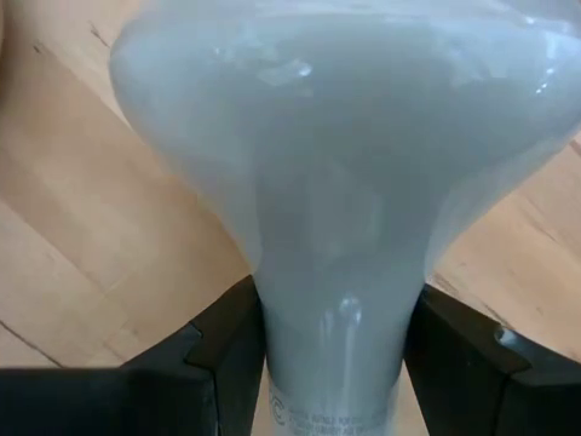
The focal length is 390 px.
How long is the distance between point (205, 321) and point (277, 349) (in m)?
0.021

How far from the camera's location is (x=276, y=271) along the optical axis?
0.080m

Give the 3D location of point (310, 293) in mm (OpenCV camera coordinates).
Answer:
(4, 15, 80)

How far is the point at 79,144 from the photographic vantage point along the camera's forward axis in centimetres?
12.7

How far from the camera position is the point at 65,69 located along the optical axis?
0.426ft

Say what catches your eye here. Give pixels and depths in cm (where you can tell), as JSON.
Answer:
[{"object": "lightbulb", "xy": [355, 158]}, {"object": "wooden table", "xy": [65, 267], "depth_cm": 12.1}]

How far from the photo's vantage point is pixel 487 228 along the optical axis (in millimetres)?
151

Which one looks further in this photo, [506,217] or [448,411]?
[506,217]

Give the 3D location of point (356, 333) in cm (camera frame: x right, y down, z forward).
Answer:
(1.4, 2.4, 8.2)

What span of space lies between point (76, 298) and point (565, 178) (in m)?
0.190

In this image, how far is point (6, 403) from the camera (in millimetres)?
35

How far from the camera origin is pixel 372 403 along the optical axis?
87 millimetres

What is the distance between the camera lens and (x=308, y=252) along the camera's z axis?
75mm

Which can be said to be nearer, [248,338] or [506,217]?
[248,338]

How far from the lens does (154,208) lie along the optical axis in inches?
5.08

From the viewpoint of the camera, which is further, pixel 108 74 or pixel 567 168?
pixel 567 168

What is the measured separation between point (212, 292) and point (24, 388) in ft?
0.311
